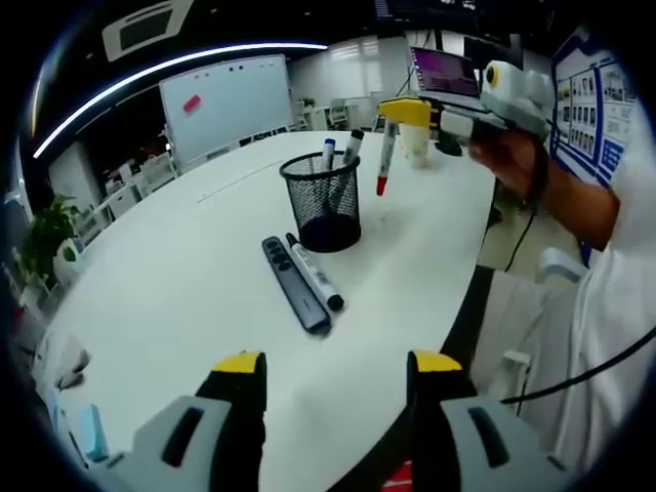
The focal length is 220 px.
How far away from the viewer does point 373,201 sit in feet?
1.097

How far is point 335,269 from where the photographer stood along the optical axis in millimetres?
231

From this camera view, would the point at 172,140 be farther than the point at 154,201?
Yes

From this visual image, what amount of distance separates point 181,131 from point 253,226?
3.779 feet

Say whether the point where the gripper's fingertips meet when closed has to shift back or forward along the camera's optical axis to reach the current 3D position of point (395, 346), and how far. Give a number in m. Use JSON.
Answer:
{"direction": "forward", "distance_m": 0.031}

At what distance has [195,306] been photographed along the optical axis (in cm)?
20.7

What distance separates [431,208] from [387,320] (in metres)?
0.203

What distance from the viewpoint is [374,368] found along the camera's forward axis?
0.144m

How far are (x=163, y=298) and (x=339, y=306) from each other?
9.58 inches

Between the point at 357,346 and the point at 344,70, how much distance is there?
5.636 m

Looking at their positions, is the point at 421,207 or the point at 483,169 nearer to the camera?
the point at 421,207

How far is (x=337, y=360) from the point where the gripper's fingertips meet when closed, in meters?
0.046

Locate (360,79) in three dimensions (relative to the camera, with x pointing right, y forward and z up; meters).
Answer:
(0.556, 3.760, 3.874)

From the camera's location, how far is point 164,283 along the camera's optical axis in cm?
24.4

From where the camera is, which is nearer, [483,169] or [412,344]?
[412,344]

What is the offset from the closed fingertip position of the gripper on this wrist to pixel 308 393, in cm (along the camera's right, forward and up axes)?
(-1.8, 0.9, -5.6)

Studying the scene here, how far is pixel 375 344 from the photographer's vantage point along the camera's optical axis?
0.159m

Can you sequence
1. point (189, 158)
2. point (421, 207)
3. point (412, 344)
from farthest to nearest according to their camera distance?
point (189, 158) → point (421, 207) → point (412, 344)

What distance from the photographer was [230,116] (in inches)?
41.50

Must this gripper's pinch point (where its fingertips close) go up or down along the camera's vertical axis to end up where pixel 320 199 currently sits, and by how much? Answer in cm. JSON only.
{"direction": "up", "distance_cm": 10.0}

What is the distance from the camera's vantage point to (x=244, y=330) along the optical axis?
0.181 metres

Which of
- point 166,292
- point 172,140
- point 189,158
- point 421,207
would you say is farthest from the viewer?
point 189,158

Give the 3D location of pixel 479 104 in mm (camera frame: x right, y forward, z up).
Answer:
(176, 174, 178)

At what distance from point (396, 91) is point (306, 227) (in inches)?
190.59

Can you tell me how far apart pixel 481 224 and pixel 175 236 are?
1.779 feet

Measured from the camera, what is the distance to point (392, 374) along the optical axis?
0.451 ft

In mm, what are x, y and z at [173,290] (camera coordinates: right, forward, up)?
(-223, 231, -56)
